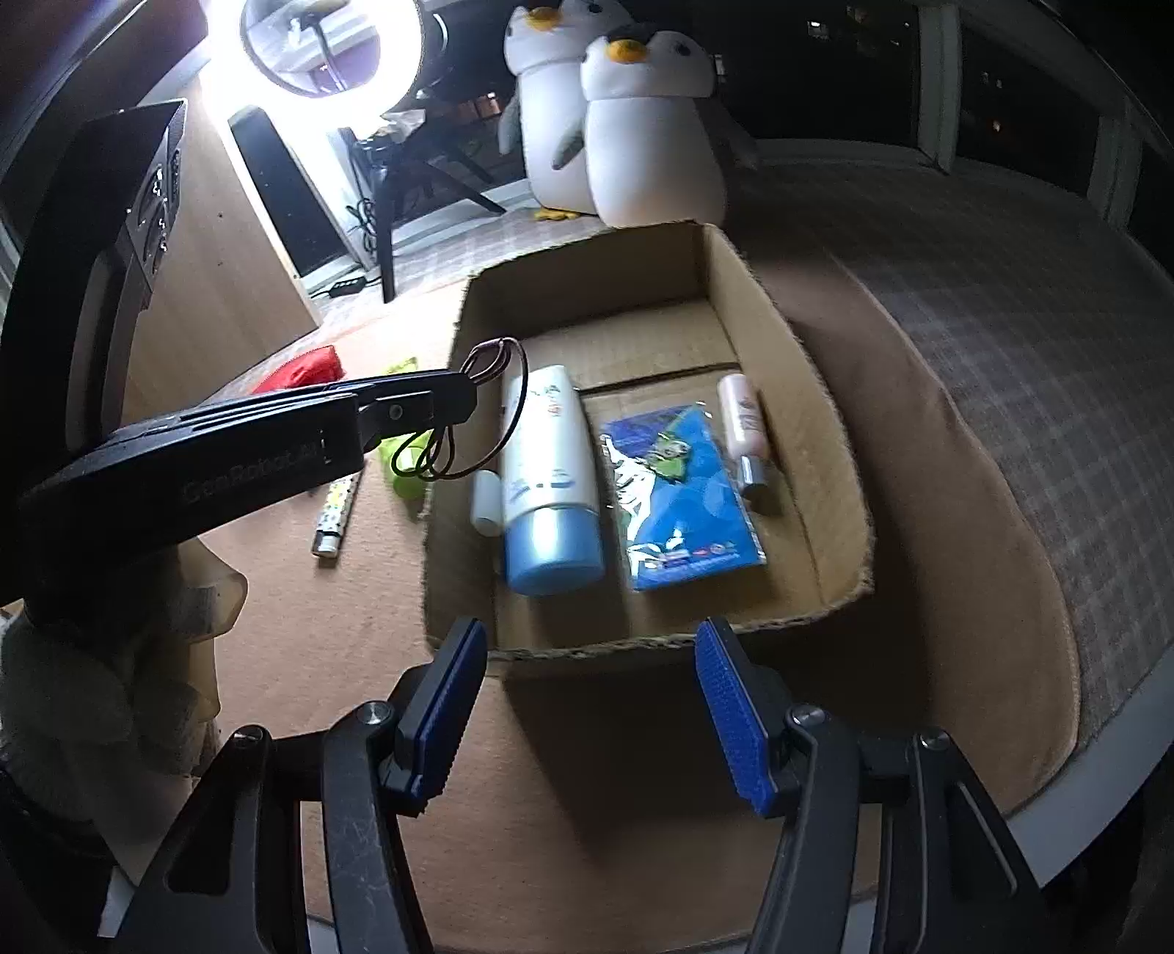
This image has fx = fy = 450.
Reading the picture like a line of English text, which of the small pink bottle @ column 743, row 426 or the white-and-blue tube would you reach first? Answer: the white-and-blue tube
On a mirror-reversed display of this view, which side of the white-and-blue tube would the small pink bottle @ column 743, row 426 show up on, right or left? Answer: left
